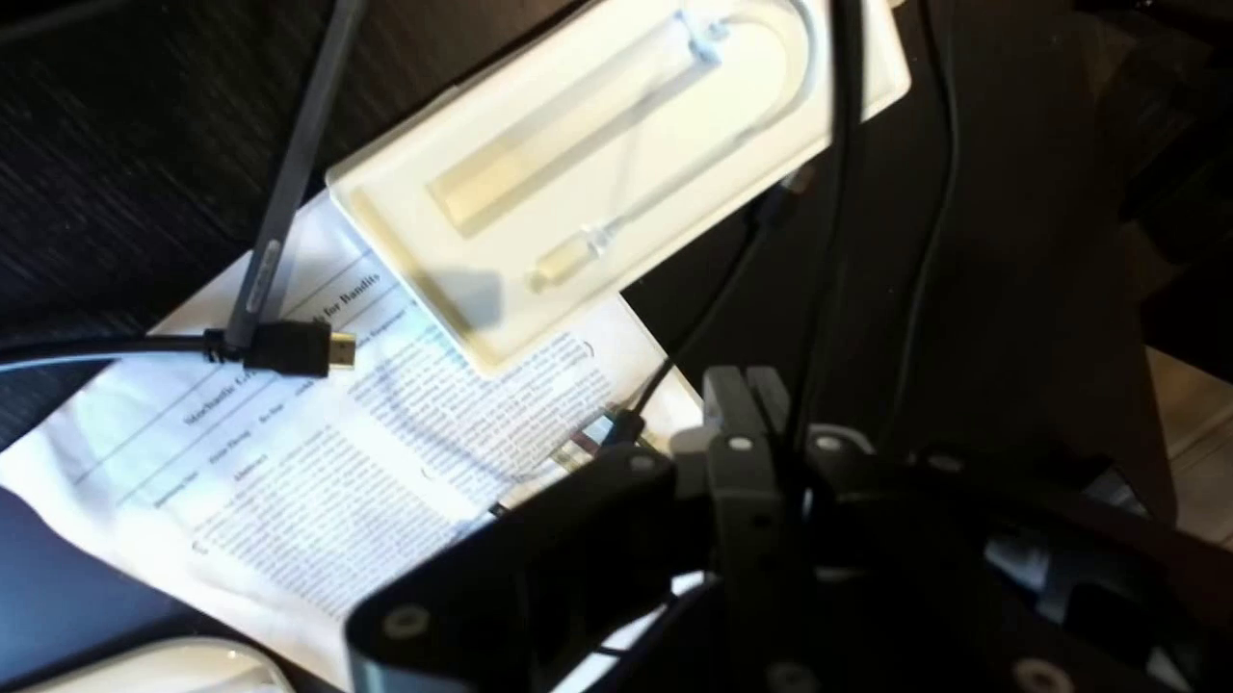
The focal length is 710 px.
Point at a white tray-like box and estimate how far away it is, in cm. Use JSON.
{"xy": [483, 319], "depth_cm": 26.6}
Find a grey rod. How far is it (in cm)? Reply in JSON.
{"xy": [294, 172], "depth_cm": 23.3}
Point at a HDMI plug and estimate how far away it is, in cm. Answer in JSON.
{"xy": [290, 349], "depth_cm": 25.4}
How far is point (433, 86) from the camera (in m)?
0.24
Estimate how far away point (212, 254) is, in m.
0.24
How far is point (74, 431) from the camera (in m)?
0.25
